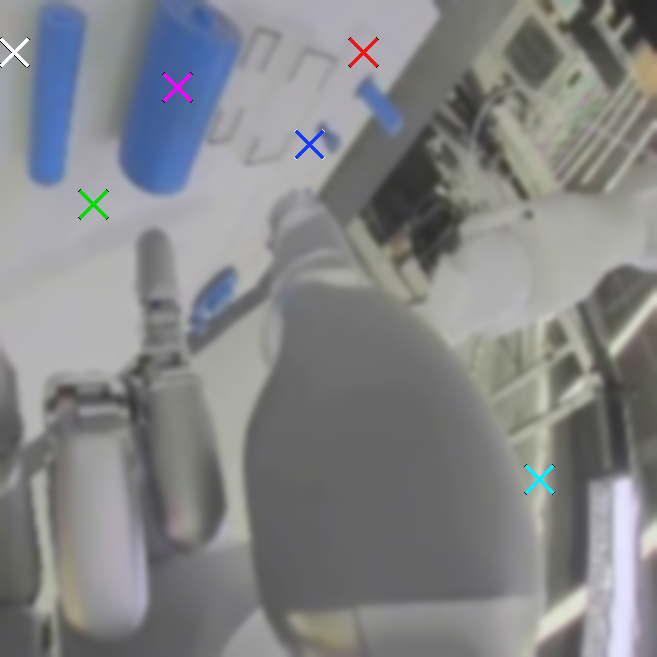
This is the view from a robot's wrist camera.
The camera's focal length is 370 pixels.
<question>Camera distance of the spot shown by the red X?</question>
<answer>0.250 m.</answer>
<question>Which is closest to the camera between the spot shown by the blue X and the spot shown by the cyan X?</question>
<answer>The spot shown by the blue X.</answer>
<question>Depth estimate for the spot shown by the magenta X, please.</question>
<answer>0.102 m.</answer>
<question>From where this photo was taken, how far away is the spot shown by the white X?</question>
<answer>0.067 m.</answer>
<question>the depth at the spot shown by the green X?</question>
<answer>0.142 m.</answer>
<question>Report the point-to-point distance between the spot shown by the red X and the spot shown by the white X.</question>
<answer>0.242 m.</answer>
